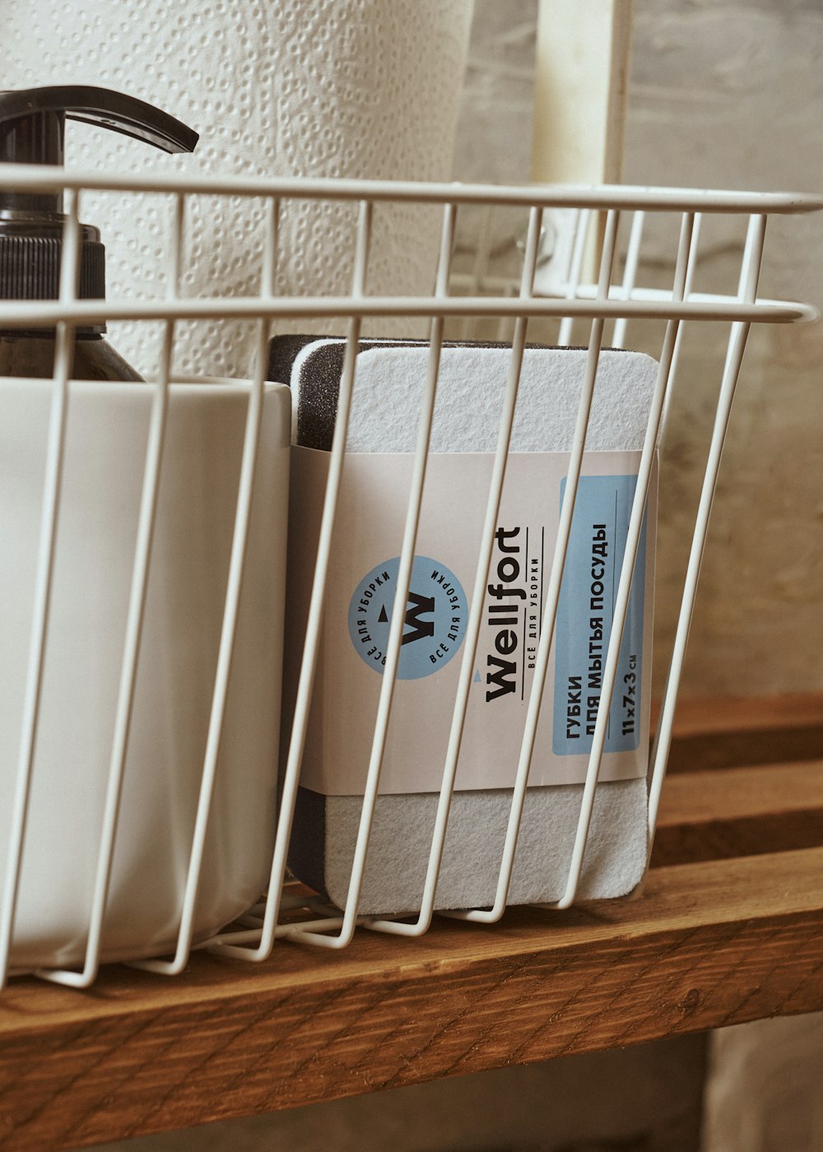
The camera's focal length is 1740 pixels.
### How much jaw opening does the sponge pack require? Round it. Use a full sentence.
A gripper closing on the sponge pack needs an opening of about 0.06 metres.

### In this image, is the paper label band narrower than 0.1 metres?
yes

### What is the depth value of the paper label band? Round it. Use a full sentence.
From the lens, the paper label band is about 0.34 metres away.

